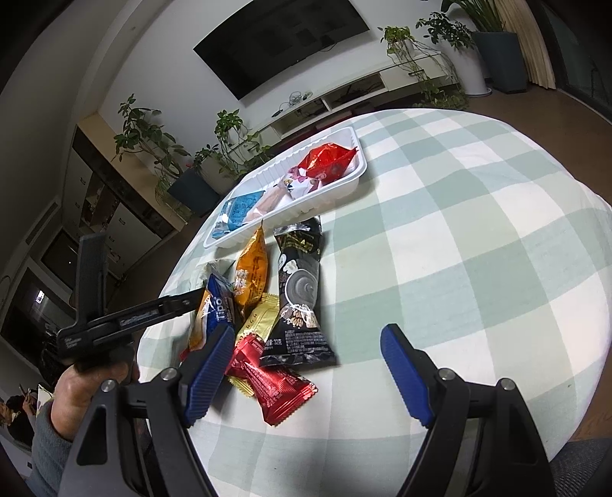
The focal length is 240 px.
> Find the depth of the point at (218, 137). Roughly is fine. Reply in plain English.
Maybe 186 cm.
> What's the distance to the point at (318, 278) from the camera position? Roughly is fine. Reply in plain English.
It's 20 cm away.
> What depth would a depth sensor at the camera report for the point at (184, 304)? Roughly is fine. Reply in plain English.
About 21 cm.
